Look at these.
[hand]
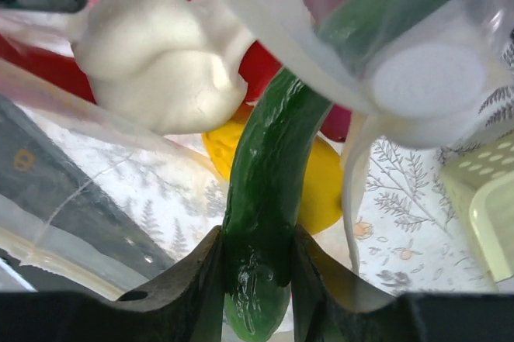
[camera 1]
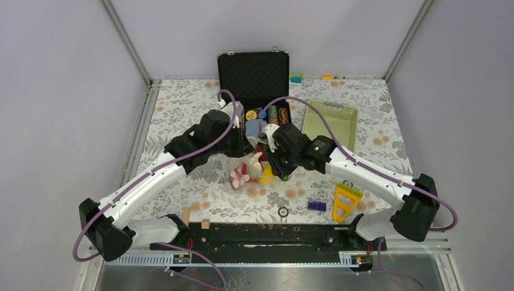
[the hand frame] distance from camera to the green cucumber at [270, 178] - 10.9 cm.
